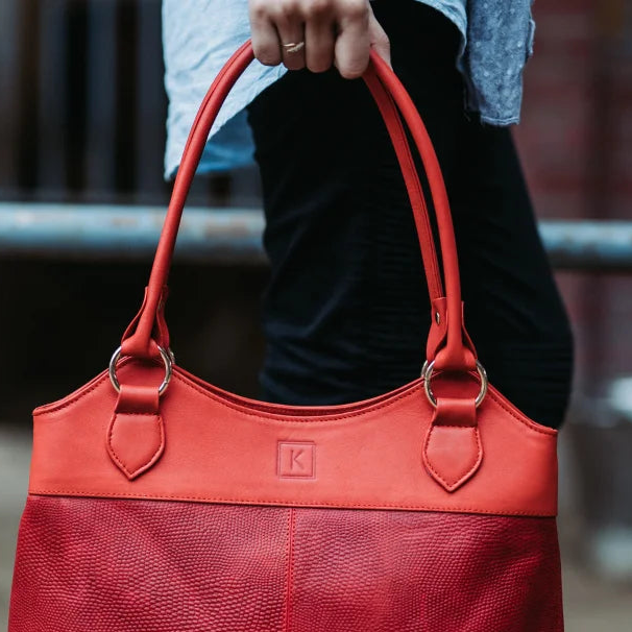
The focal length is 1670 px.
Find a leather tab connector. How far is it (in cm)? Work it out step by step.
Pixel: (453, 443)
Endpoints: (448, 491), (457, 398)
Span in pixels = √((457 - 448)² + (491 - 398)²) = 93 px
Real span ≈ 5.9 cm
Distance from the camera = focal length × real span / span in pixels = 1670 × 5.9 / 93 = 105.9 cm
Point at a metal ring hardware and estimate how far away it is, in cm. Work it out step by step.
Pixel: (165, 361)
Endpoints: (110, 370), (172, 367)
Span in pixels = √((172 - 110)² + (370 - 367)²) = 62 px
Real span ≈ 4.0 cm
Distance from the camera = focal length × real span / span in pixels = 1670 × 4.0 / 62 = 107.7 cm
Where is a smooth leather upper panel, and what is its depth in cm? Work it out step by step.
Pixel: (309, 438)
Endpoints: (38, 438), (555, 467)
Span in pixels = √((555 - 38)² + (467 - 438)²) = 518 px
Real span ≈ 33.3 cm
Distance from the camera = focal length × real span / span in pixels = 1670 × 33.3 / 518 = 107.4 cm
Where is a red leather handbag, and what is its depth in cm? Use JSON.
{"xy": [292, 564], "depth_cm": 106.3}
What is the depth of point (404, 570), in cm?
106.0
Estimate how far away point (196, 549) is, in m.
1.07
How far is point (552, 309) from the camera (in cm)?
120.7
